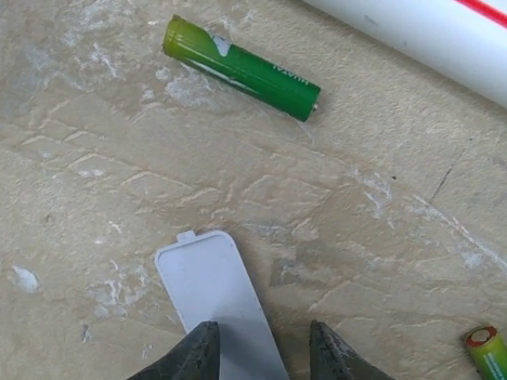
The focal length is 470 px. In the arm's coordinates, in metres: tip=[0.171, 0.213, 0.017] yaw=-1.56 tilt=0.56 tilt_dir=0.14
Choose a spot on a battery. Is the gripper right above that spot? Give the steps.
Battery: at (192, 44)
Going straight down, the gripper lands at: (264, 329)
Offset right in the picture ~ -0.018 m
Offset up in the picture ~ 0.083 m
Picture right, in the arm's axes = (cos(yaw), sin(yaw)) = (cos(-1.56), sin(-1.56)) = (0.011, -1.000)
Picture up, in the arm's axes = (-sin(yaw), cos(yaw)) = (1.000, 0.011)
Move = offset right * picture right + offset up * picture up = -0.018 * (0.011, -1.000) + 0.083 * (1.000, 0.011) = (0.083, 0.019) m
Goal = tip + move = (0.171, 0.213) + (0.083, 0.019) = (0.254, 0.232) m
Length of the move = sqrt(0.083**2 + 0.019**2) = 0.085 m
Lined up (within 0.02 m)? 0.085 >= 0.02, so no
